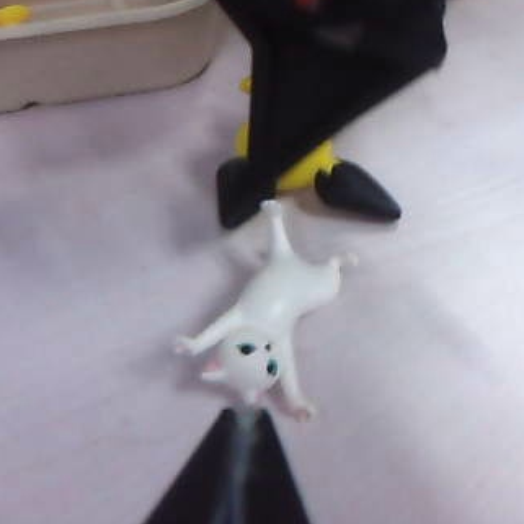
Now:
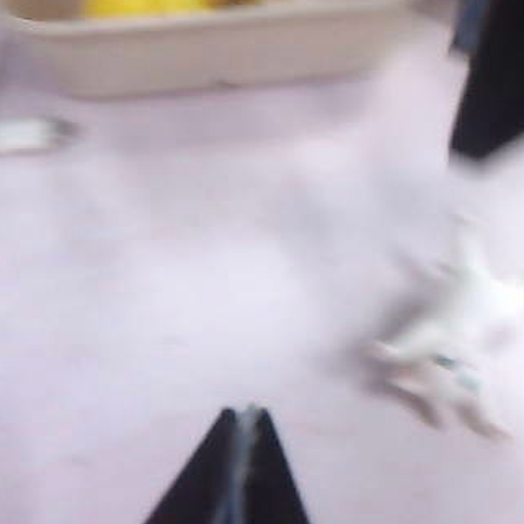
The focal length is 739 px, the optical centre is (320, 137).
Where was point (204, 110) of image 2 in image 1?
[14, 128]
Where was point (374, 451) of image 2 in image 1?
[184, 450]
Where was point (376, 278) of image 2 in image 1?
[190, 278]
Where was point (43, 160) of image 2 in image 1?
out of view
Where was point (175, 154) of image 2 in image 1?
out of view
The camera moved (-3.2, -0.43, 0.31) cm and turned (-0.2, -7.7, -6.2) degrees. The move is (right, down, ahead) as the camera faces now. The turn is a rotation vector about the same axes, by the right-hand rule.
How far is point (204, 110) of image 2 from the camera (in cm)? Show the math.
Match in image 1: (14, 128)
Lens distortion: small
Corrected for the turn = (14, 128) rotated by (0.2, 7.7, 6.2) degrees = (127, 100)
Parallax in x = 127 − 204 = -77 px
Pixels from centre = 127 − 320 = -193 px
Depth = (focal length × move right − pixels from centre × move ahead) / parallax = (739 × (-3.2) − (-193) × 0.31) / (-77) = (-2364.8 − (-59.83)) / (-77) = -2304.97 / (-77) = 29.9 cm
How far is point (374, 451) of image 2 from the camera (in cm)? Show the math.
Match in image 1: (184, 450)
Lens distortion: small
Corrected for the turn = (184, 450) rotated by (0.2, 7.7, 6.2) degrees = (253, 430)
Parallax in x = 253 − 374 = -121 px
Pixels from centre = 253 − 320 = -67 px
Depth = (focal length × move right − pixels from centre × move ahead) / parallax = (739 × (-3.2) − (-67) × 0.31) / (-121) = (-2364.8 − (-20.77)) / (-121) = -2344.03 / (-121) = 19.4 cm
